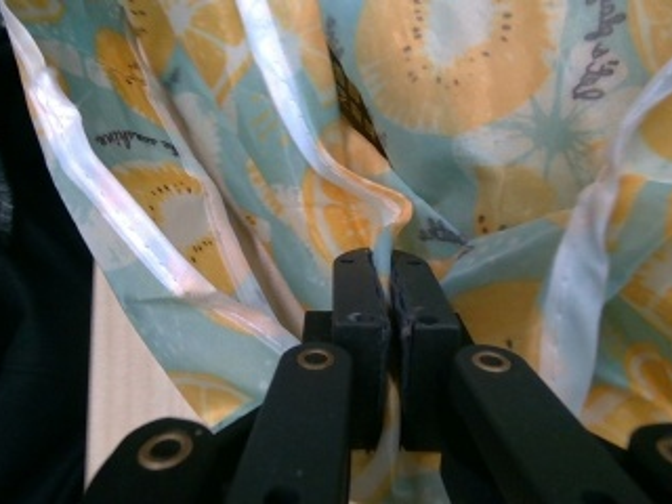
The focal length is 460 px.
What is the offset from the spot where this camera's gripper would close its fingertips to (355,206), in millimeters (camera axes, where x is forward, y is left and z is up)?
(18, 2, 19)

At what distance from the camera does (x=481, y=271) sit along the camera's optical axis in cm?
11.4

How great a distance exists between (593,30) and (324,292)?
11.4 centimetres

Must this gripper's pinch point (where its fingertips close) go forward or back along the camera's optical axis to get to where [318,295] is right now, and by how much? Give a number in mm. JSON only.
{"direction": "forward", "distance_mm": 25}

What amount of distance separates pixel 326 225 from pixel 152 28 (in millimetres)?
100

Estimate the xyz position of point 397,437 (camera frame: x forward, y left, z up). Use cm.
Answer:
(8.0, -1.1, -3.3)

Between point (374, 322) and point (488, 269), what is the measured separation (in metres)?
0.050

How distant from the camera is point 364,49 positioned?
0.146 m

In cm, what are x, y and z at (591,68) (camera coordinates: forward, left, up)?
(13.8, -7.7, 5.5)

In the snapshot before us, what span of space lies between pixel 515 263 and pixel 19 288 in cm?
21.1

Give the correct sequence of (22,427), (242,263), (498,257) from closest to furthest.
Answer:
(498,257), (242,263), (22,427)

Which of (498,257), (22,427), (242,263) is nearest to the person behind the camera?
(498,257)

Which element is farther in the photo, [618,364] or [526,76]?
[526,76]

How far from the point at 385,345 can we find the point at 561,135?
0.096 metres

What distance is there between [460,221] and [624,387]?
5.9 cm

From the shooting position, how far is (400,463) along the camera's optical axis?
0.081 meters

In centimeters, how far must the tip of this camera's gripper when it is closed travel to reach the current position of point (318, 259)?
2.9

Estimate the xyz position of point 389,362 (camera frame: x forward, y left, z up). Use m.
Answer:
(0.080, -0.009, -0.019)

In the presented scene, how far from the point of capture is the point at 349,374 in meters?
0.065

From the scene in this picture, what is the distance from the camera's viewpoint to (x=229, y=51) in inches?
5.98

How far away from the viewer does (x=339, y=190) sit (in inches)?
5.24

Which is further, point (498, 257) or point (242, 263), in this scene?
point (242, 263)

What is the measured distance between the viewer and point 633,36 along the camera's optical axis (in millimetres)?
133

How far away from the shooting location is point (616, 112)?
13.7cm

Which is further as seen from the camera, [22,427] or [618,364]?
[22,427]

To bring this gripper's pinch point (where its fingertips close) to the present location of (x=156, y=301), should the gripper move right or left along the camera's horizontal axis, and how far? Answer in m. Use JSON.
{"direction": "left", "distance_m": 0.053}

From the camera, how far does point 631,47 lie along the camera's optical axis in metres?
0.134
